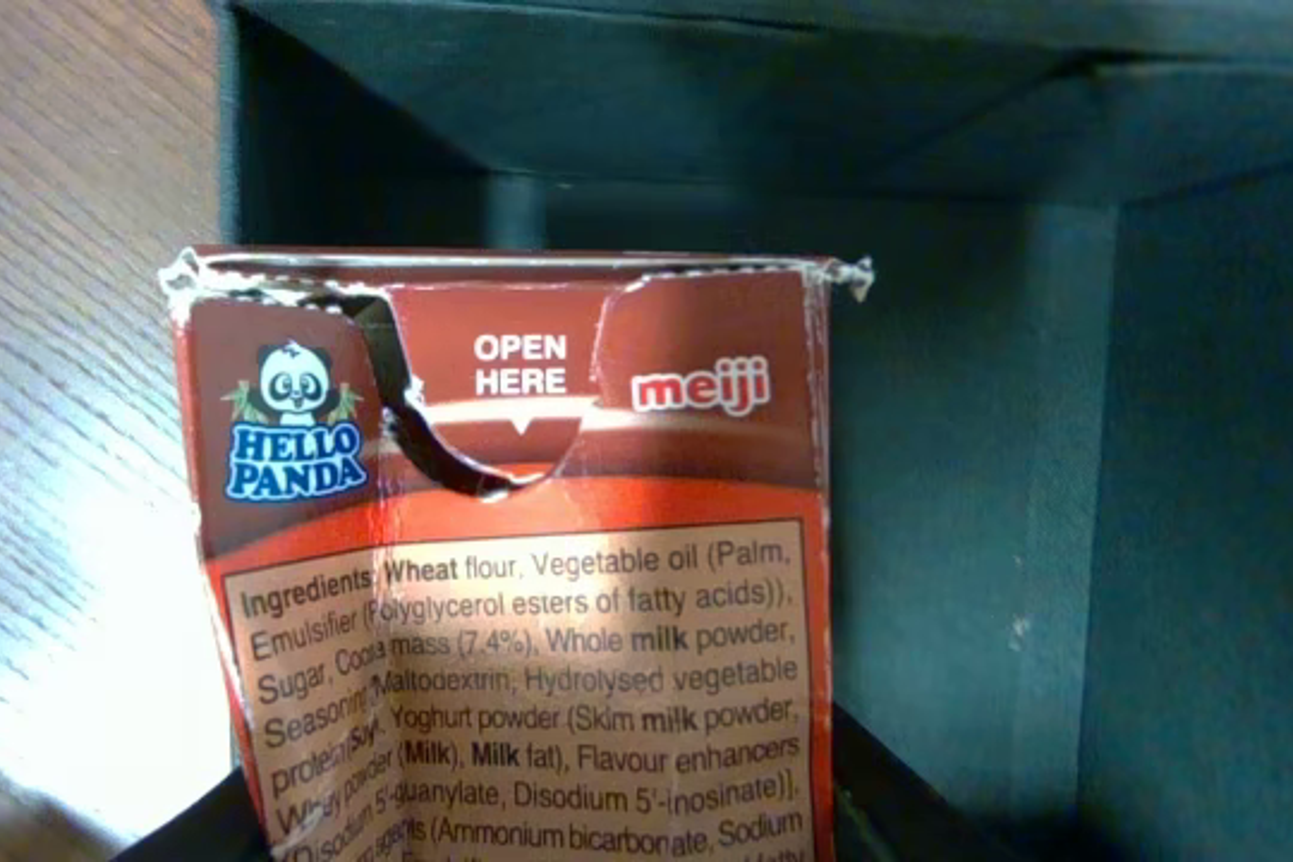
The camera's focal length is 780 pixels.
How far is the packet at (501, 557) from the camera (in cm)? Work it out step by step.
Actual size ~ 5.2 cm
Edge pixels: (202, 553), (827, 563)
Size in the image = sqrt((827 - 202)**2 + (563 - 553)**2) = 625 px
Distance from the camera = focal length * actual size / size in the image = 780 * 5.2 / 625 = 6.5 cm
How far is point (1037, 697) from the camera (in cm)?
20.1
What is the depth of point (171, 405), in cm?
16.8
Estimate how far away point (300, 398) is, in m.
0.068
